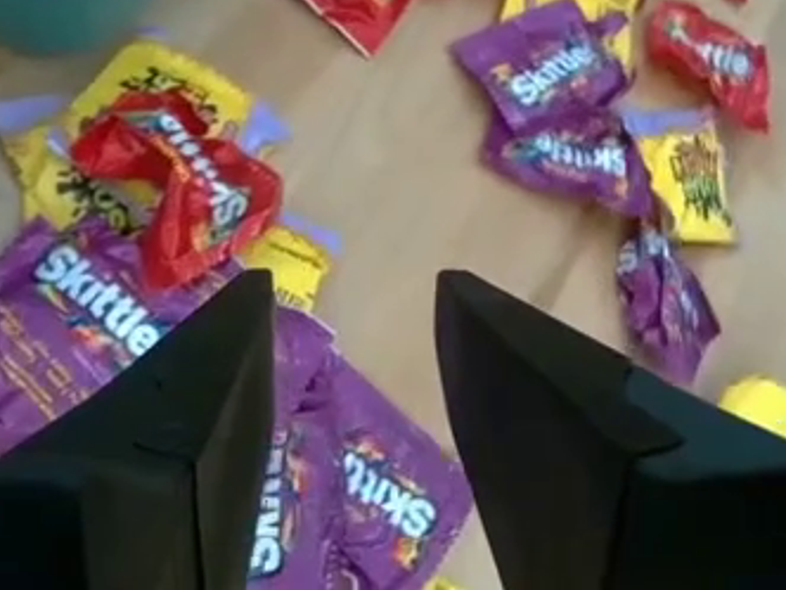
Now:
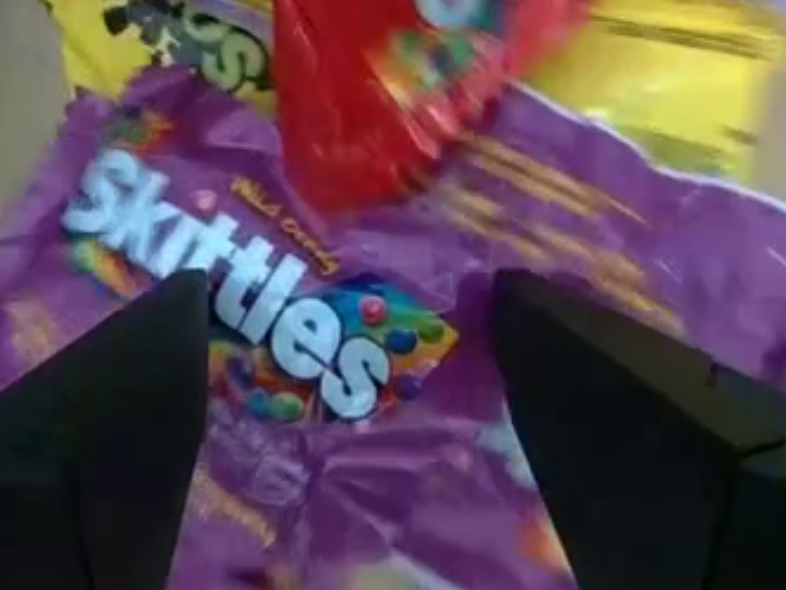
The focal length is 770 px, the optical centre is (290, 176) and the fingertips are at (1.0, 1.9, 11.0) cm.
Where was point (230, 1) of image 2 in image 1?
[126, 194]
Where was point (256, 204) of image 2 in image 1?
[128, 282]
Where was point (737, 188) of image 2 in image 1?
[306, 312]
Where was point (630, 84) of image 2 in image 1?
[274, 266]
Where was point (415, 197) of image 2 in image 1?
[191, 290]
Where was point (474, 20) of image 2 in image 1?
[228, 224]
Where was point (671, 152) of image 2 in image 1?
[285, 296]
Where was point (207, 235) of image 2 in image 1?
[105, 291]
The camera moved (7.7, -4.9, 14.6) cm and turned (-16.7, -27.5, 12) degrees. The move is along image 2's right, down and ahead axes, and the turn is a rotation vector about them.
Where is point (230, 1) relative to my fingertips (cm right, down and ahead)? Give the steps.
Match in image 1: (126, 194)
Lens distortion: small
Corrected for the turn = (126, 194) rotated by (16.7, 27.5, -12) degrees = (487, -45)
Disparity in x = 487 - 230 = 257 px
Pixels from centre = 487 - 290 = 197 px
Depth = (focal length * move right - pixels from centre * move ahead) / disparity = (770 * 7.7 - 197 * 14.6) / 257 = (5929 - 2876.2) / 257 = 3052.8 / 257 = 11.9 cm
Right of the camera = (x - centre x) * depth / focal length = (230 - 290) * 11.9 / 770 = -0.9 cm
Down from the camera = (y - centre y) * depth / focal length = (1 - 176) * 11.9 / 770 = -2.7 cm
From the fingertips = (right, down, depth) - fingertips = (-0.9, -2.7, 11.9) - (1.0, 1.9, 11.0) = (-1.9, -4.6, 0.9) cm
Is that point where the fingertips would close? no
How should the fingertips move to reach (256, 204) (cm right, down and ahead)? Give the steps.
Match in image 1: (128, 282)
Lens distortion: small
Corrected for the turn = (128, 282) rotated by (16.7, 27.5, -12) degrees = (507, 45)
Disparity in x = 507 - 256 = 251 px
Pixels from centre = 507 - 290 = 217 px
Depth = (focal length * move right - pixels from centre * move ahead) / disparity = (770 * 7.7 - 217 * 14.6) / 251 = (5929 - 3168.2) / 251 = 2760.8 / 251 = 11.0 cm
Right of the camera = (x - centre x) * depth / focal length = (256 - 290) * 11.0 / 770 = -0.5 cm
Down from the camera = (y - centre y) * depth / focal length = (204 - 176) * 11.0 / 770 = 0.4 cm
From the fingertips = (right, down, depth) - fingertips = (-0.5, 0.4, 11.0) - (1.0, 1.9, 11.0) = (-1.5, -1.5, 0.0) cm
Is that point where the fingertips would close? maybe
